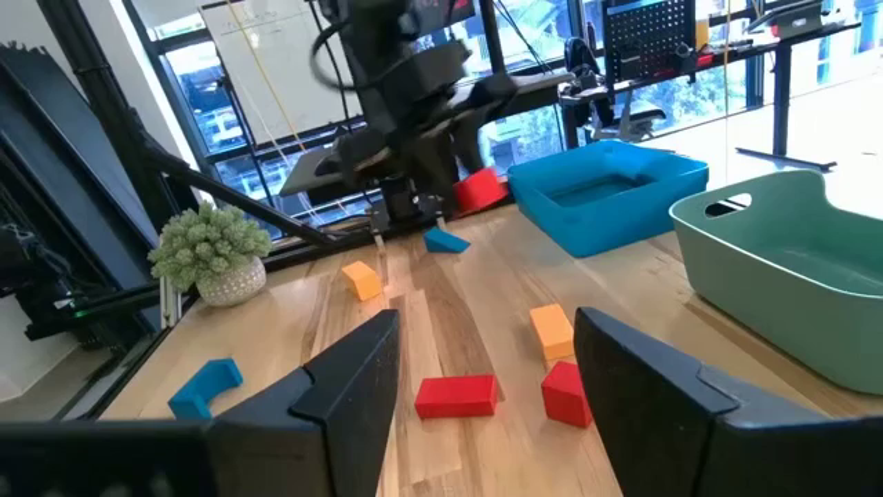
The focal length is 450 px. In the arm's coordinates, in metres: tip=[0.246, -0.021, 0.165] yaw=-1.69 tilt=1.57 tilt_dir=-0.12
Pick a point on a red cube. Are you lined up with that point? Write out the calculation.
Red cube: pixel (566, 401)
Spot straight below the gripper: below the picture
Offset right in the picture ≈ 0.032 m
Offset up in the picture ≈ 0.150 m
Picture right, in the arm's axes = (cos(yaw), sin(yaw)) = (cos(-1.69), sin(-1.69)) = (-0.119, -0.993)
Picture up, in the arm's axes = (-sin(yaw), cos(yaw)) = (0.993, -0.119)
Move = offset right × picture right + offset up × picture up = 0.032 × (-0.119, -0.993) + 0.150 × (0.993, -0.119) = (0.145, -0.050) m
Target = tip + move = (0.246, -0.021) + (0.145, -0.050) = (0.391, -0.071) m
Length of the move = √(0.145² + (-0.050)²) = 0.153 m
Lined up (within 0.02 m)? 0.153 ≥ 0.02, so no
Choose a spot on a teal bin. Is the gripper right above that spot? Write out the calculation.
Teal bin: pixel (787, 242)
Spot straight below the gripper: below the picture
Offset right in the picture ≈ 0.279 m
Offset up in the picture ≈ 0.300 m
Picture right, in the arm's axes = (cos(yaw), sin(yaw)) = (cos(-1.69), sin(-1.69)) = (-0.119, -0.993)
Picture up, in the arm's axes = (-sin(yaw), cos(yaw)) = (0.993, -0.119)
Move = offset right × picture right + offset up × picture up = 0.279 × (-0.119, -0.993) + 0.300 × (0.993, -0.119) = (0.265, -0.313) m
Target = tip + move = (0.246, -0.021) + (0.265, -0.313) = (0.511, -0.334) m
Length of the move = √(0.265² + (-0.313)²) = 0.410 m
Lined up (within 0.02 m)? 0.410 ≥ 0.02, so no
